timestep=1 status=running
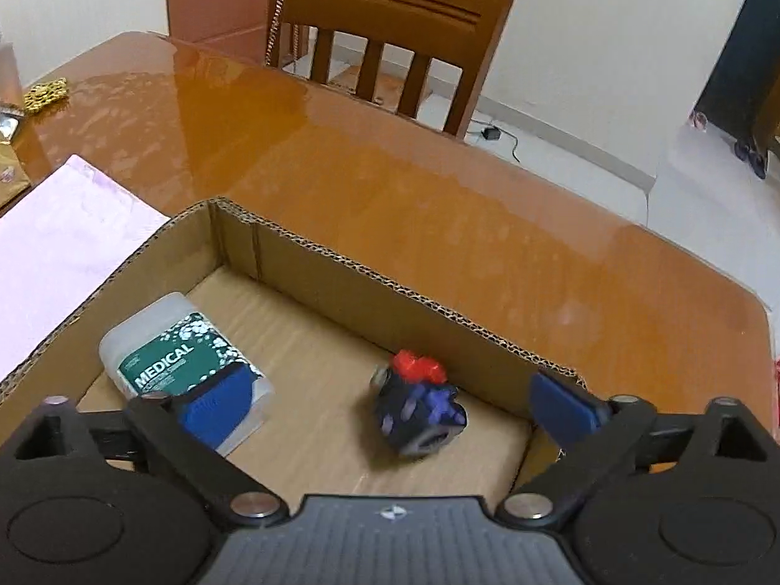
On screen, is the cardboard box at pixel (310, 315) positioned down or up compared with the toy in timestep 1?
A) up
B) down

A

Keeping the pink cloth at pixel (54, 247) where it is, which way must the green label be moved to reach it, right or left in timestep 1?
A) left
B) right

A

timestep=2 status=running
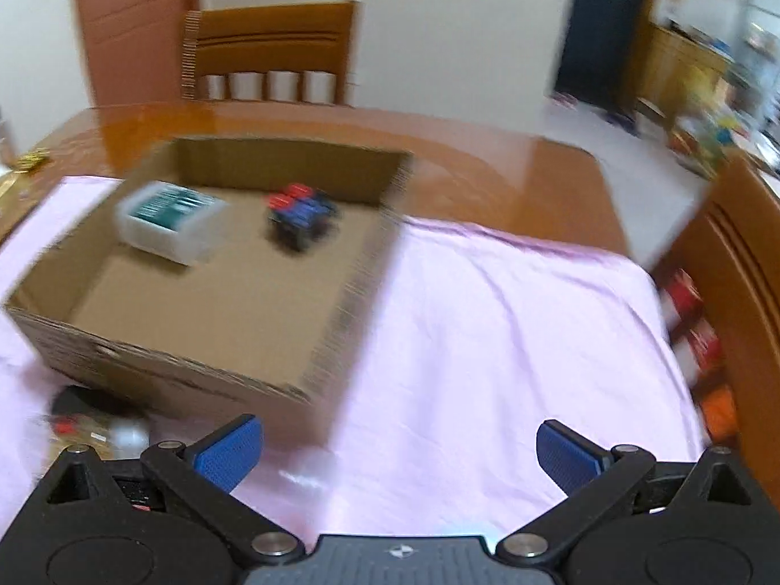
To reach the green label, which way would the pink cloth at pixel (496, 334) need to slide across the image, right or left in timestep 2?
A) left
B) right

A

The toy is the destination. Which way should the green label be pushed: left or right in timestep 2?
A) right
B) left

A

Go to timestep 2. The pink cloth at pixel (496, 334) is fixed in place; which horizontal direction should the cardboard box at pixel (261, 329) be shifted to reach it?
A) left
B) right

B

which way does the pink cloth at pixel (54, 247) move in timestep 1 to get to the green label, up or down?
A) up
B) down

B

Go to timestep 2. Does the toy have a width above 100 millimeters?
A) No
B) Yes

A

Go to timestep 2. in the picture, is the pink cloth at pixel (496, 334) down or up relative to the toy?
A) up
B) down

B

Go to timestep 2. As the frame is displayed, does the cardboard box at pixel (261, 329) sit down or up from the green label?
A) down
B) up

A

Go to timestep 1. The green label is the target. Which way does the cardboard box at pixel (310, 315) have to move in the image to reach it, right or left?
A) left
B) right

A

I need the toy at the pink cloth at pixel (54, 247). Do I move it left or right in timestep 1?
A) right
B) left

B

